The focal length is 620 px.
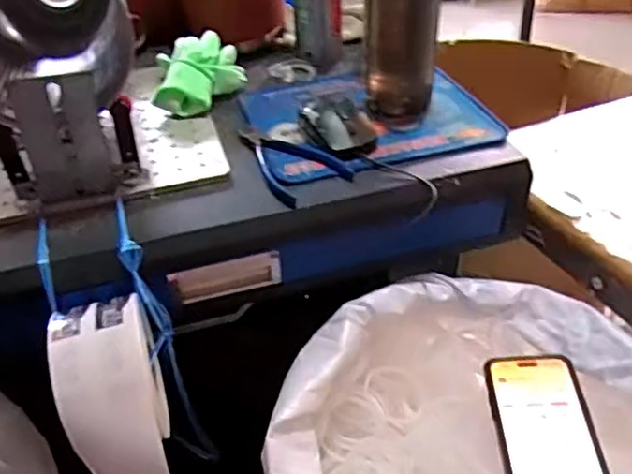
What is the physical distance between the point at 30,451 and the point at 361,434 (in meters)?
0.393

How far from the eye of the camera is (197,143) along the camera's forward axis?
2.181ft

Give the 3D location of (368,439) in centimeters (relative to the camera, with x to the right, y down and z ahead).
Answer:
(5.2, 20.1, 62.3)

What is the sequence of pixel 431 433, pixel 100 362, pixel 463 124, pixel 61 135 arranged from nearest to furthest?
pixel 100 362
pixel 61 135
pixel 431 433
pixel 463 124

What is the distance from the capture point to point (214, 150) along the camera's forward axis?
65.4 cm

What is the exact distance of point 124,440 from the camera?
1.573 feet

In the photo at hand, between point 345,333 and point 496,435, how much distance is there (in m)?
0.165

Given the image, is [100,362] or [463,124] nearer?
[100,362]

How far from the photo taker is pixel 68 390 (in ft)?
1.522

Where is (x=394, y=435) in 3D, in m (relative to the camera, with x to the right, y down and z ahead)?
(0.077, 0.196, 0.623)

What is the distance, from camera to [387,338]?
0.648 m

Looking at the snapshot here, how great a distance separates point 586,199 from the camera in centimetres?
69.6

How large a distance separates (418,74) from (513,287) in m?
0.245

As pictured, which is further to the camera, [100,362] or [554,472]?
[554,472]

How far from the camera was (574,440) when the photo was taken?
56.3cm

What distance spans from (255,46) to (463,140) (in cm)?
34.0

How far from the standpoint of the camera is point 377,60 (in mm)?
671

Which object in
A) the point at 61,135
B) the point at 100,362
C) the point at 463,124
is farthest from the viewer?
the point at 463,124

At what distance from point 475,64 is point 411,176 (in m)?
0.920

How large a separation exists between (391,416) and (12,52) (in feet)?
1.894

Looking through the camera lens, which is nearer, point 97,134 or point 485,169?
point 97,134

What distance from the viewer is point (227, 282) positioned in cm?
60.5

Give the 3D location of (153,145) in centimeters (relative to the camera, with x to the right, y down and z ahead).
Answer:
(-17.6, -9.9, 66.4)
